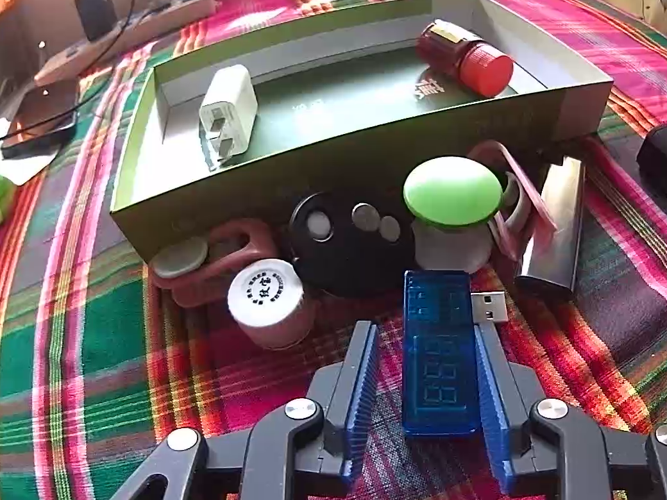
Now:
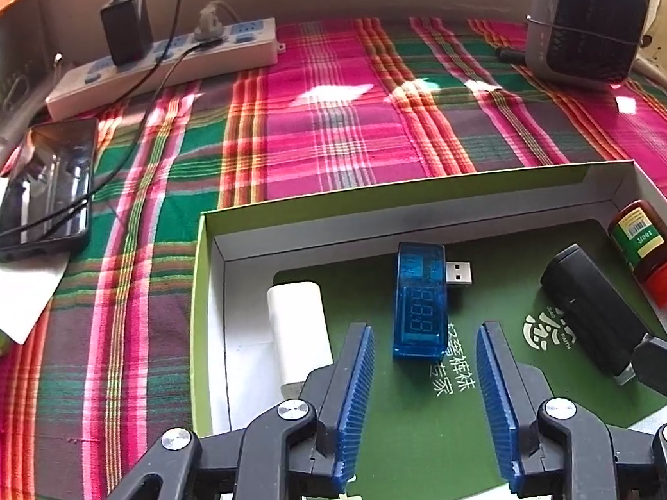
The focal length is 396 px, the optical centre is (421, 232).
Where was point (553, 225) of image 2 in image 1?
[413, 46]
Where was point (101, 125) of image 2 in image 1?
[81, 81]
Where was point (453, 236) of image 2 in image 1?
[329, 59]
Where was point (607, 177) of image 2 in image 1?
[455, 8]
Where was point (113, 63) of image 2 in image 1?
[87, 40]
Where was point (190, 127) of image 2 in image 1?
[150, 59]
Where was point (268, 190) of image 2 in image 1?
hidden
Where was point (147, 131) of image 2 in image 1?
[117, 71]
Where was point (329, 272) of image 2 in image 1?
hidden
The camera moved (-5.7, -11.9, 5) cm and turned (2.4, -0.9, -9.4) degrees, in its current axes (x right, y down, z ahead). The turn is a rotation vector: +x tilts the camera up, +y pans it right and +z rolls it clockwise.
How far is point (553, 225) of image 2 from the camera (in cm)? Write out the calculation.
Match in image 1: (413, 46)
Lens distortion: too large to triangulate
Depth ≈ 22.0 cm
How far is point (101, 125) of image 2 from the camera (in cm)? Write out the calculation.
Match in image 1: (81, 81)
Lens distortion: too large to triangulate
Depth ≈ 25.4 cm
